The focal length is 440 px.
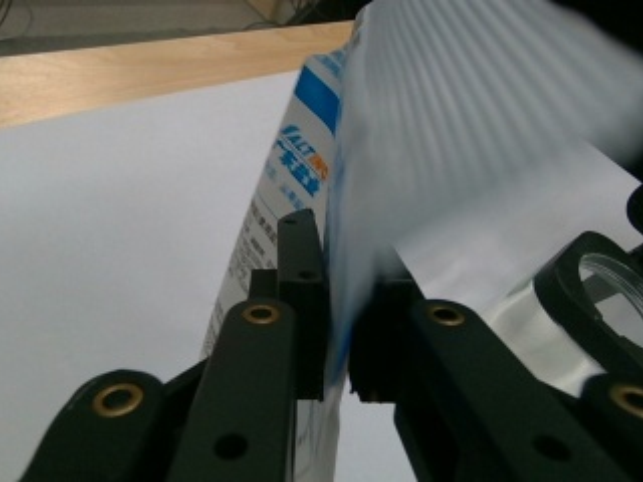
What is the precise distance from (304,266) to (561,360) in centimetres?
19.8

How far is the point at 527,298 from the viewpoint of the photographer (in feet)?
0.78

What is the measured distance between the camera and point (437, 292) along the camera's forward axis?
30.0 centimetres

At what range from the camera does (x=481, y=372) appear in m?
0.06

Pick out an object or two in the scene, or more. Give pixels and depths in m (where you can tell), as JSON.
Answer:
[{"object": "pouch", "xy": [298, 151]}, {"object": "jar", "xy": [619, 310], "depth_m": 0.249}]

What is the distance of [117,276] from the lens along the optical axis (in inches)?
8.54

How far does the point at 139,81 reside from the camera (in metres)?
0.34

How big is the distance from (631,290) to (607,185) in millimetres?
301

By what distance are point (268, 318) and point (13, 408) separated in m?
0.16

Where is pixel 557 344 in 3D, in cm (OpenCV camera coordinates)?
(11.8, 5.2, 22.9)

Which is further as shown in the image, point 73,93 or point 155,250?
point 73,93

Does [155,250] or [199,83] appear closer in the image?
[155,250]

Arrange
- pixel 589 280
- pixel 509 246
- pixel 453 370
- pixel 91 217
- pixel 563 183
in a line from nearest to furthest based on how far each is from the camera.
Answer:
pixel 453 370 < pixel 91 217 < pixel 589 280 < pixel 509 246 < pixel 563 183

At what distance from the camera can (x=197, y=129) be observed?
307 millimetres

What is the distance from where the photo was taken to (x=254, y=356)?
6.3 cm

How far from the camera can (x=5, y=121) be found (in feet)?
0.88

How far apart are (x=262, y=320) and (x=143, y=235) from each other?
0.19 meters

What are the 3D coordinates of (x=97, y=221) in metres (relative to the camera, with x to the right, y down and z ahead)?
(-0.124, -0.011, 0.231)
